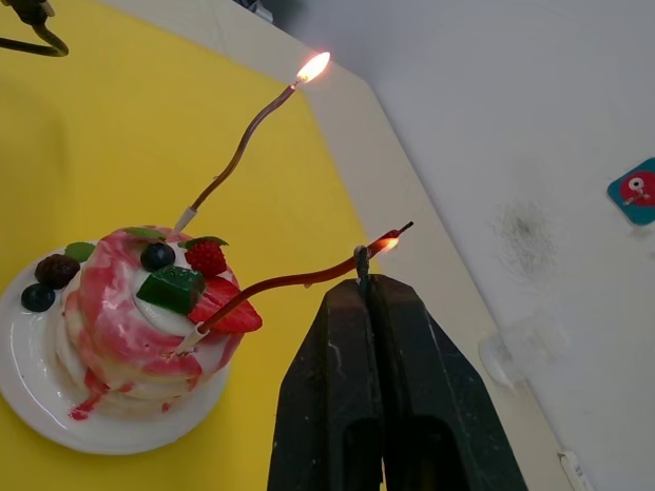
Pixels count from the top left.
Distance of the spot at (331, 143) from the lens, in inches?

23.7 in

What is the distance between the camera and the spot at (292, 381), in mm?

66 mm

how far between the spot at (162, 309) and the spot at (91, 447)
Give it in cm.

7.7 cm

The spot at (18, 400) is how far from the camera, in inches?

7.2 in

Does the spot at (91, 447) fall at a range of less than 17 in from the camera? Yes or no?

Yes

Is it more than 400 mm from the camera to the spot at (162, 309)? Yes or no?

No

